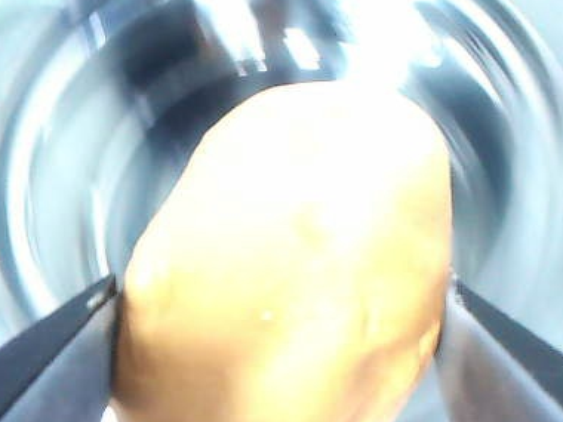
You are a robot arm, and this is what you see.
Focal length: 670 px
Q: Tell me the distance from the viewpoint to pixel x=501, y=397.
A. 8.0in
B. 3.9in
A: B
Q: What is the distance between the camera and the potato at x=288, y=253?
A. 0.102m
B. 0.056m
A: A
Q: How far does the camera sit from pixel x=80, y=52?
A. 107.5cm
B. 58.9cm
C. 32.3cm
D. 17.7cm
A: C
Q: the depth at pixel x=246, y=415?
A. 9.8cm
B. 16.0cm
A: A
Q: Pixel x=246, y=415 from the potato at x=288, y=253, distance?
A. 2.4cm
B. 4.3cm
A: A
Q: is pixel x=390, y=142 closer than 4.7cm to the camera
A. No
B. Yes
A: A
